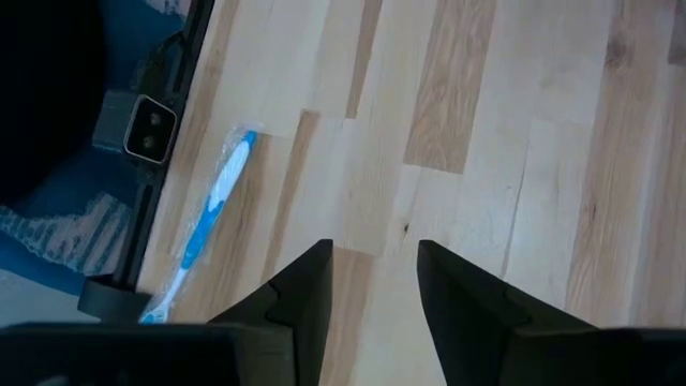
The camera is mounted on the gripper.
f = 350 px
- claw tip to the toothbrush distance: 19.3 centimeters
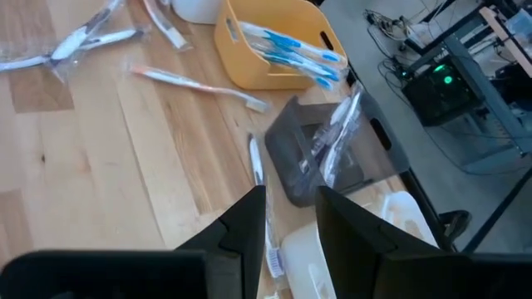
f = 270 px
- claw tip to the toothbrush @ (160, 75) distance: 29.1 centimeters
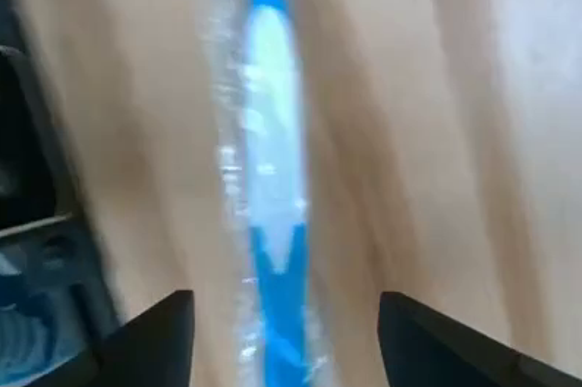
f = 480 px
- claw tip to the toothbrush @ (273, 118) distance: 4.4 centimeters
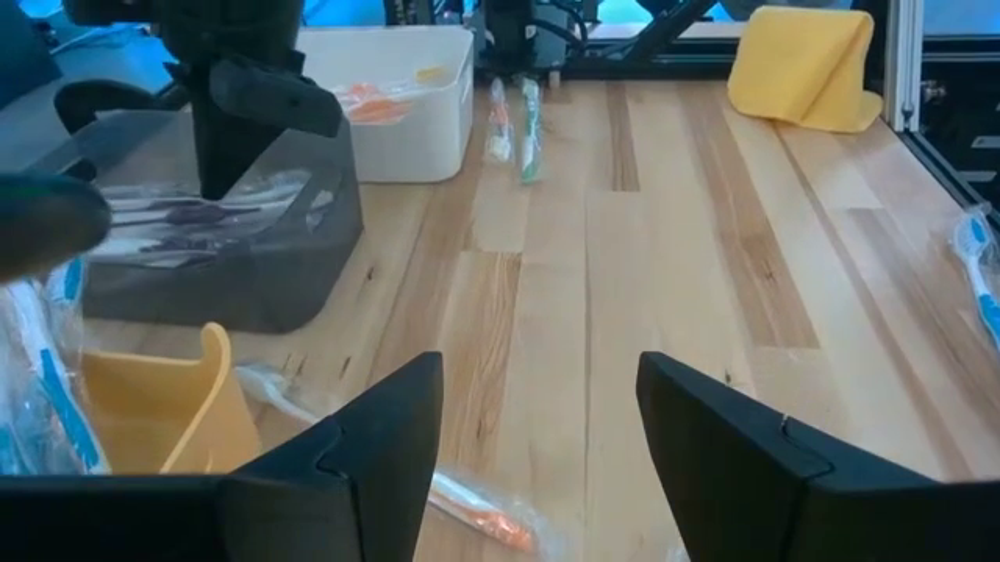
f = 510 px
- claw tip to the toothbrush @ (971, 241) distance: 36.0 centimeters
